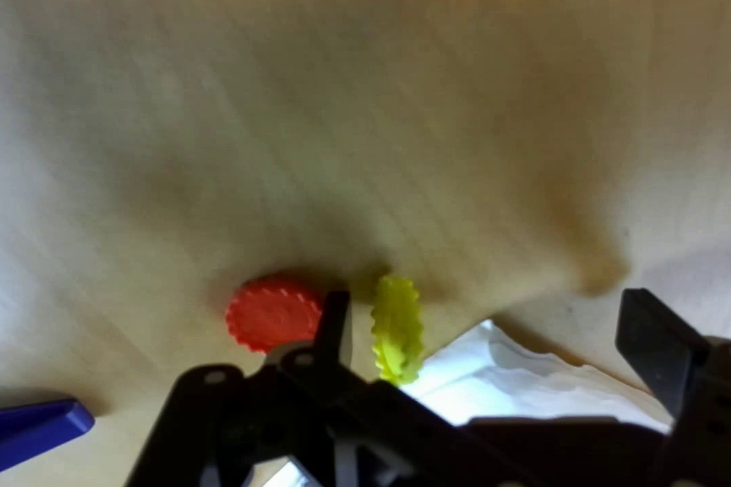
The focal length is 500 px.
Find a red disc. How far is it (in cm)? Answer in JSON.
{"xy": [273, 315], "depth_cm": 15.6}
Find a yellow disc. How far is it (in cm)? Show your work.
Pixel: (398, 330)
Endpoints: (370, 330), (423, 330)
Span in pixels = 423 - 370 = 53 px
Actual span: about 1.6 cm
Distance from the camera = focal length * actual span / span in pixels = 500 * 1.6 / 53 = 15.1 cm
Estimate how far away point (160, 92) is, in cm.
11.5
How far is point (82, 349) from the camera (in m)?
0.17
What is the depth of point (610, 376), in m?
0.19
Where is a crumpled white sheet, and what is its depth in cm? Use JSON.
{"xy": [534, 388], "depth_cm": 18.2}
